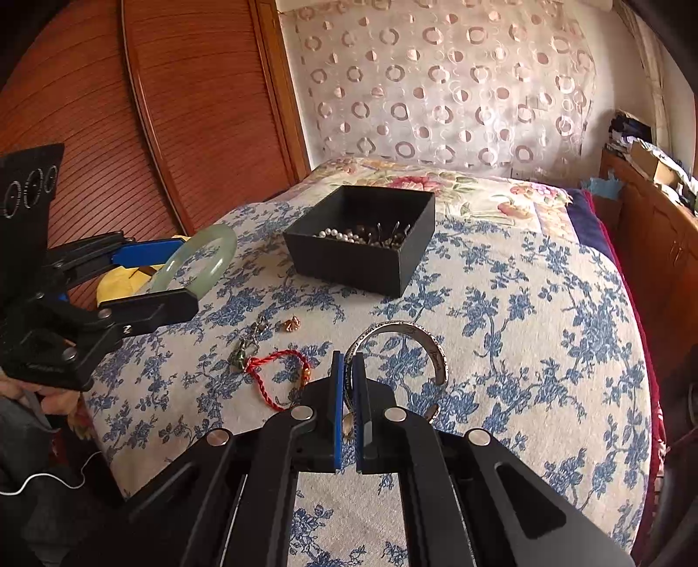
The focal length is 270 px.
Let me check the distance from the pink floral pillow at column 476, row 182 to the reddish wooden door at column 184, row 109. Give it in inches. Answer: Roughly 50.8 inches.
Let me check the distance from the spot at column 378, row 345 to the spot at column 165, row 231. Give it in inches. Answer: Roughly 38.2 inches.
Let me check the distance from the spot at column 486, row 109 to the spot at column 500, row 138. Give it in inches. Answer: Roughly 9.4 inches.
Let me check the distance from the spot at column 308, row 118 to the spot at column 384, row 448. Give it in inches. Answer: Roughly 98.4 inches.
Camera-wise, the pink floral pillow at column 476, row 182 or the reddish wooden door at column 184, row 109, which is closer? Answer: The reddish wooden door.
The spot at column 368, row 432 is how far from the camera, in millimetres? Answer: Roughly 74 millimetres.
